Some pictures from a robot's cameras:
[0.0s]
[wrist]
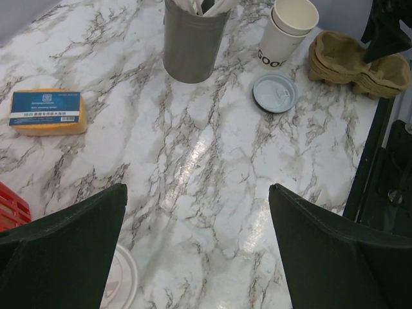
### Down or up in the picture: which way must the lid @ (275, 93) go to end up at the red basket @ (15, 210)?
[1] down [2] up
[1]

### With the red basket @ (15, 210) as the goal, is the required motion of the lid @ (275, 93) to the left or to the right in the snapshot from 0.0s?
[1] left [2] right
[1]

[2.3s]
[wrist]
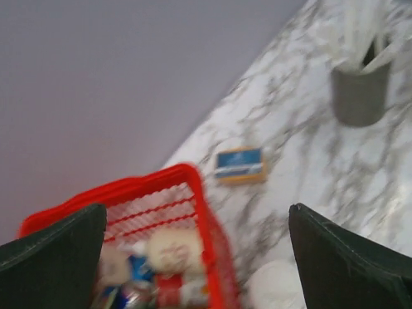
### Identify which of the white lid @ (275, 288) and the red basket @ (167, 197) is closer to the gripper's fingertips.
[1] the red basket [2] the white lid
[2]

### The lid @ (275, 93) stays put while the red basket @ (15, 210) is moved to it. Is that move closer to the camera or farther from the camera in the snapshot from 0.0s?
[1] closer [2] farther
[2]

